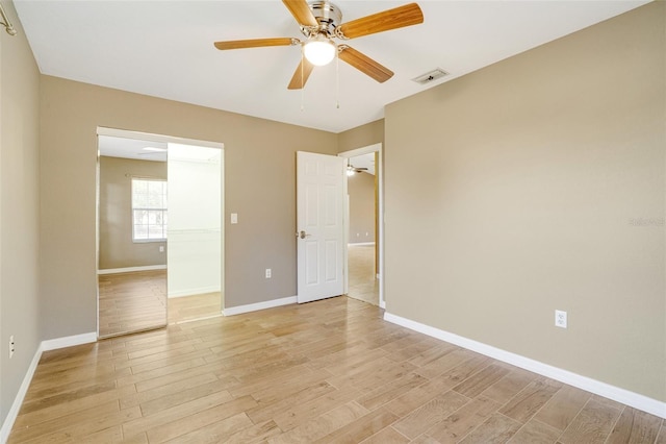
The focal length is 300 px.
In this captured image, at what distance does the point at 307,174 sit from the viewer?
440cm

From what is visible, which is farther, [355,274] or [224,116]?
[355,274]

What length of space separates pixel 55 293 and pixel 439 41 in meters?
4.04

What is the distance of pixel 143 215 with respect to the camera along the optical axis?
377cm

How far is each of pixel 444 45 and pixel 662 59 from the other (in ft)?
4.29

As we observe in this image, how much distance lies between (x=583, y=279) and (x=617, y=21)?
176cm

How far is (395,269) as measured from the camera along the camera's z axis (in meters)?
3.55

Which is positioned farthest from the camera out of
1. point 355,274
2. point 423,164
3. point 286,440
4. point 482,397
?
point 355,274

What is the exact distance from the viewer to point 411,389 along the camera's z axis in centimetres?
219

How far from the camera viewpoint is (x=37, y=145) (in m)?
2.71

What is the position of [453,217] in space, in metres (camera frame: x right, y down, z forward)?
(1.18, -0.05, 2.97)

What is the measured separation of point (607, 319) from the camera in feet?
6.80

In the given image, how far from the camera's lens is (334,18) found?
190 cm

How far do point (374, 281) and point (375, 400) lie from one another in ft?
12.0

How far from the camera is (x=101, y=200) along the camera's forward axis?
131 inches

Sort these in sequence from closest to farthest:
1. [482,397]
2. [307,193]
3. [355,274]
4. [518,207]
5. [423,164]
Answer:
[482,397] < [518,207] < [423,164] < [307,193] < [355,274]

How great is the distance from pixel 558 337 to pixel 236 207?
3519 mm

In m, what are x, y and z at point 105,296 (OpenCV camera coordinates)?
(-2.58, 0.84, 3.43)

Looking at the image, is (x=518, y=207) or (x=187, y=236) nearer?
(x=518, y=207)

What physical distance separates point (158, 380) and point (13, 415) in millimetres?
770

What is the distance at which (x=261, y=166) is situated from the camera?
4.10m

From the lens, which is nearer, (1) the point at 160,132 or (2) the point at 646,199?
(2) the point at 646,199

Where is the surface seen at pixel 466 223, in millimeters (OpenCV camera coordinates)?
(1267, 15, 2863)
